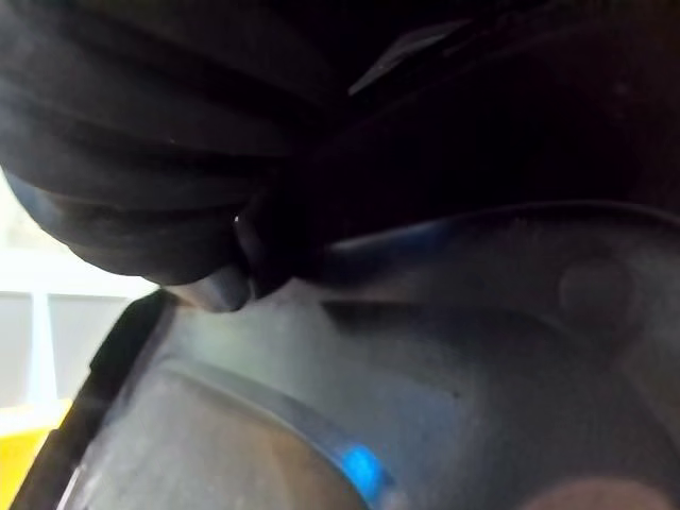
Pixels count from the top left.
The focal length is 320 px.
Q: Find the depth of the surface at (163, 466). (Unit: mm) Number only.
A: 133
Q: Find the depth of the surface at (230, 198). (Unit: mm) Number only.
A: 69
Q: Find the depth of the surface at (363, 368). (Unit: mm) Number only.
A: 94
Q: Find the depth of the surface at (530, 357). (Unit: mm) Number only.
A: 66
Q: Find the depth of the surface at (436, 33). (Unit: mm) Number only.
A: 56
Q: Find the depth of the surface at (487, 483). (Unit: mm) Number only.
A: 63
